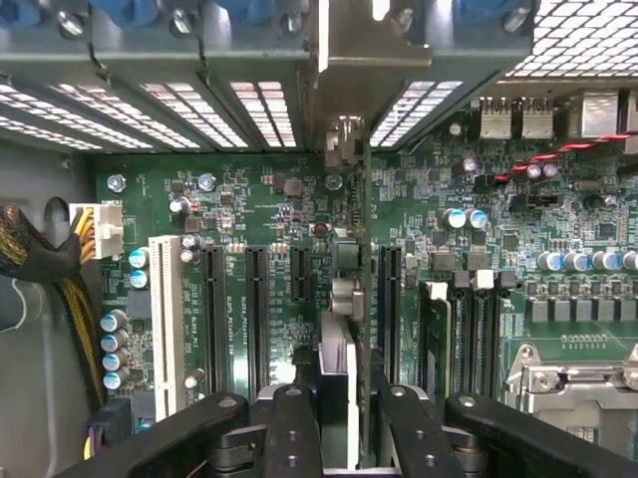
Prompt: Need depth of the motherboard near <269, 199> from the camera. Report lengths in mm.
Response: 182

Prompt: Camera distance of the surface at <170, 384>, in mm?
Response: 175

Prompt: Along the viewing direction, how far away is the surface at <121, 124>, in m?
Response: 0.12

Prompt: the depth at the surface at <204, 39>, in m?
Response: 0.07

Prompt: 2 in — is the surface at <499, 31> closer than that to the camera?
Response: No.

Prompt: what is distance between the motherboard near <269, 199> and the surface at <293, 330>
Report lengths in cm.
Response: 6

